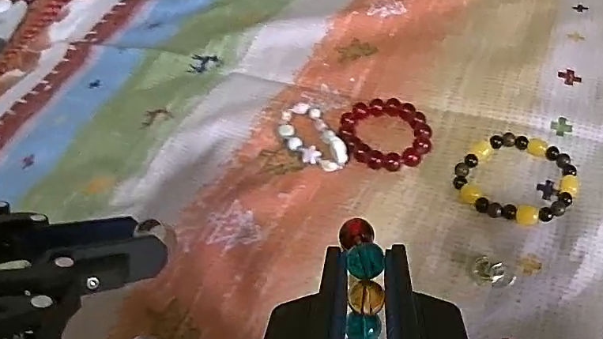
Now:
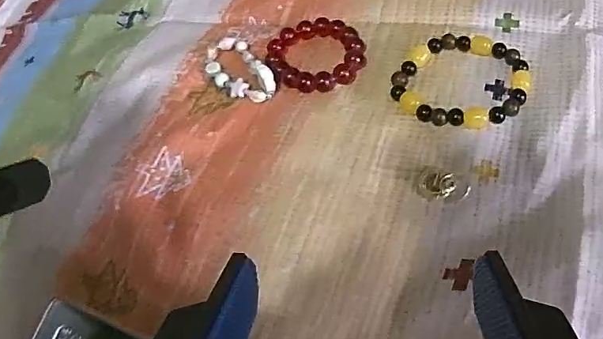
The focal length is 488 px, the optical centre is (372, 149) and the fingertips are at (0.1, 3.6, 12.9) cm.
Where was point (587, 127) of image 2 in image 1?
out of view
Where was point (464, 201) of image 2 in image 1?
[509, 288]
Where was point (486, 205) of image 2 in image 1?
[527, 294]
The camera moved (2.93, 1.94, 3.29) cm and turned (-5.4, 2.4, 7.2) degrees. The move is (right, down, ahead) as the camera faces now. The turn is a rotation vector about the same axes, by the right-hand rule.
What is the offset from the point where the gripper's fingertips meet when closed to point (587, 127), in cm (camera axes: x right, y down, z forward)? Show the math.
In image 1: out of view, so can't triangulate
Estimated depth ≈ 25.2 cm
Right of the camera ≈ 11.9 cm
Down from the camera ≈ -1.2 cm
Offset = (right, down, depth) - fingertips = (11.9, -1.2, 25.2) - (0.1, 3.6, 12.9) = (11.8, -4.8, 12.3) cm
Would the fingertips close on that exact spot? no
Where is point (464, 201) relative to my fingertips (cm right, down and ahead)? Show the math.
In image 1: (509, 288)
Lens distortion: too large to triangulate
Estimated depth ≈ 24.5 cm
Right of the camera = (x - centre x) * depth / focal length = (464 - 372) * 24.5 / 488 = 4.6 cm
Down from the camera = (y - centre y) * depth / focal length = (201 - 149) * 24.5 / 488 = 2.6 cm
Offset = (right, down, depth) - fingertips = (4.6, 2.6, 24.5) - (0.1, 3.6, 12.9) = (4.5, -1.0, 11.6) cm
Would the fingertips close on that exact spot? no
